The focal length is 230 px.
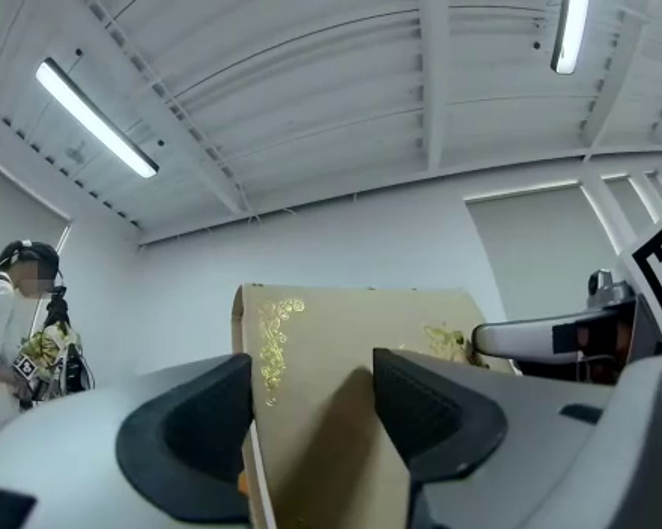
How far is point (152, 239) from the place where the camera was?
8.168 feet

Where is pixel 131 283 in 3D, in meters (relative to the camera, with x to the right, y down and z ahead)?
(-2.728, 0.324, 2.480)

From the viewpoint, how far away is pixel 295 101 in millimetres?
1326

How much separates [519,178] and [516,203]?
0.252 meters

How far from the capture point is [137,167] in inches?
49.13

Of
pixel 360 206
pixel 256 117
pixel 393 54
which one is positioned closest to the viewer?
pixel 393 54

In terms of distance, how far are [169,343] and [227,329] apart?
0.787 meters

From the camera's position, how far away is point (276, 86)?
1.205 m

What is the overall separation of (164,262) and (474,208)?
350.8cm

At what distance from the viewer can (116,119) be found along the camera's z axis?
114.3 centimetres

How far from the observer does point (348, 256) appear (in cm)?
187.1

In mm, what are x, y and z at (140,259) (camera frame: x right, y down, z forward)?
(-2702, -18, 2617)

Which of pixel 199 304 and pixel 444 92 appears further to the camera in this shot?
pixel 199 304

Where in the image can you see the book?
(337, 451)

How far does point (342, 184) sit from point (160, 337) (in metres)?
2.467

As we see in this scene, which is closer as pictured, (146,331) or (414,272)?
(414,272)

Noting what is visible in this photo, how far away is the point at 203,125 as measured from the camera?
1392mm

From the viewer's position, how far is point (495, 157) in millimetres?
1630
